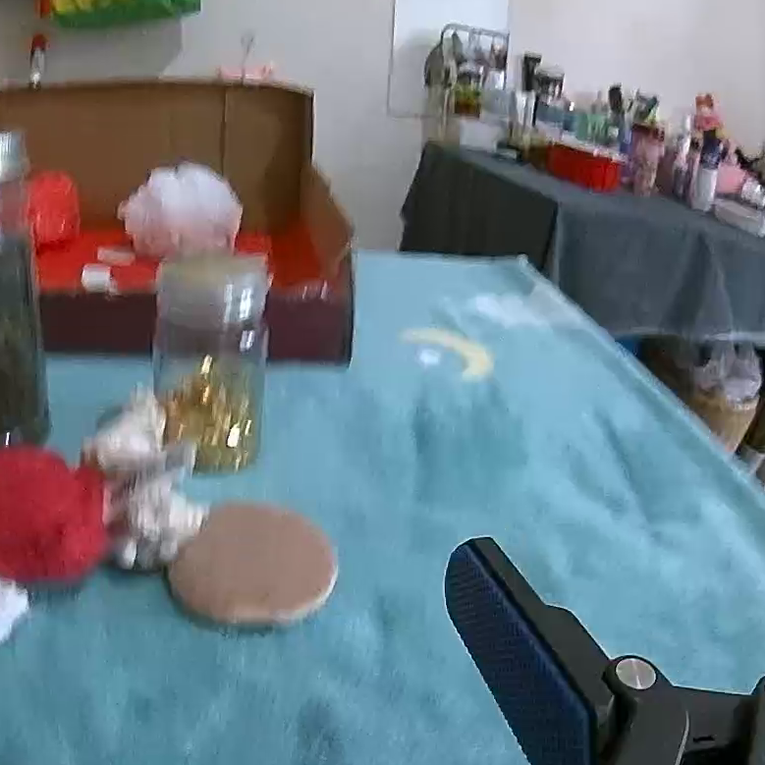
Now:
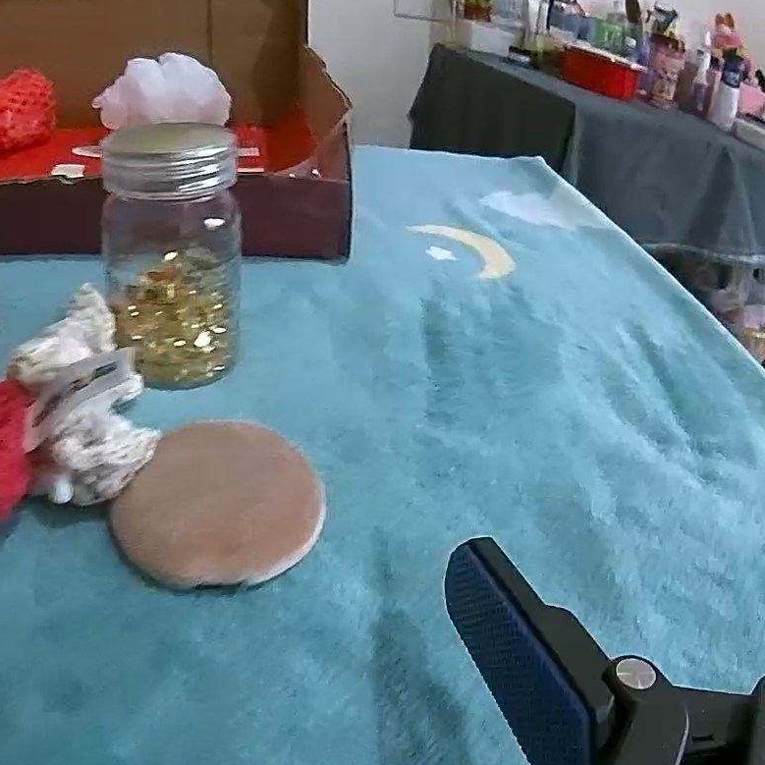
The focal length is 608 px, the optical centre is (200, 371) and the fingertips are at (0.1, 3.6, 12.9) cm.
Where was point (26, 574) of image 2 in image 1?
[100, 618]
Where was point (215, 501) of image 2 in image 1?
[250, 561]
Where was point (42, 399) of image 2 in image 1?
[118, 482]
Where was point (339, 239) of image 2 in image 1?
[341, 347]
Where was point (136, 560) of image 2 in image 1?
[189, 606]
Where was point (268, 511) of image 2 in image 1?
[292, 569]
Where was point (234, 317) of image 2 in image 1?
[257, 417]
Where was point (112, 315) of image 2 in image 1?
[163, 414]
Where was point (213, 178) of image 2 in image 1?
[247, 303]
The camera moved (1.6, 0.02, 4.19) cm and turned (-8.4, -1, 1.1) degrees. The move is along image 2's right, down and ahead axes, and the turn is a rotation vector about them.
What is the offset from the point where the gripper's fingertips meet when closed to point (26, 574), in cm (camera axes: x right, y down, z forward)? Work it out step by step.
In image 1: (100, 618)
Lens distortion: large, but it has little effect on this depth
With the camera's turn undone = (100, 618) rotated by (8.4, 1, -1.1) degrees = (119, 520)
Shift in x = 119 - 26 = 93 px
Pixels from centre = 119 - 200 = -81 px
Depth = (focal length * move right - pixels from centre * move ahead) / shift = (608 * 1.6 - (-81) * 4.19) / 93 = (972.8 - (-339.39)) / 93 = 1312.19 / 93 = 14.1 cm
Right of the camera: about -4.4 cm
Down from the camera: about 5.1 cm
Offset = (right, down, depth) - fingertips = (-4.4, 5.1, 14.1) - (0.1, 3.6, 12.9) = (-4.5, 1.5, 1.2) cm
Is that point where the fingertips would close? maybe
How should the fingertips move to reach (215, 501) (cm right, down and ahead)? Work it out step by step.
In image 1: (250, 561)
Lens distortion: small
With the camera's turn undone = (250, 561) rotated by (8.4, 1, -1.1) degrees = (262, 466)
Shift in x = 262 - 215 = 47 px
Pixels from centre = 262 - 200 = 62 px
Depth = (focal length * move right - pixels from centre * move ahead) / shift = (608 * 1.6 - 62 * 4.19) / 47 = (972.8 - 259.78) / 47 = 713.02 / 47 = 15.2 cm
Right of the camera = (x - centre x) * depth / focal length = (215 - 200) * 15.2 / 608 = 0.4 cm
Down from the camera = (y - centre y) * depth / focal length = (501 - 371) * 15.2 / 608 = 3.2 cm
Offset = (right, down, depth) - fingertips = (0.4, 3.2, 15.2) - (0.1, 3.6, 12.9) = (0.3, -0.4, 2.3) cm
Is that point where the fingertips would close? no
